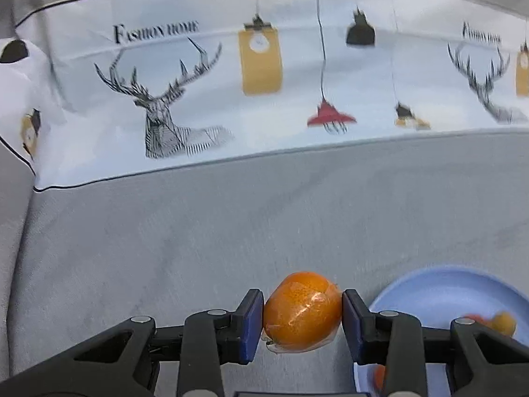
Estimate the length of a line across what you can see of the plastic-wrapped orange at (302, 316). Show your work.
Real size ≈ 3.5 cm
Edges: (302, 272), (302, 351)
Size in the image = 351 − 272 = 79 px
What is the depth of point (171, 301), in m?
0.282
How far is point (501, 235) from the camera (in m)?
0.372
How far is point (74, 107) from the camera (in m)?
0.430
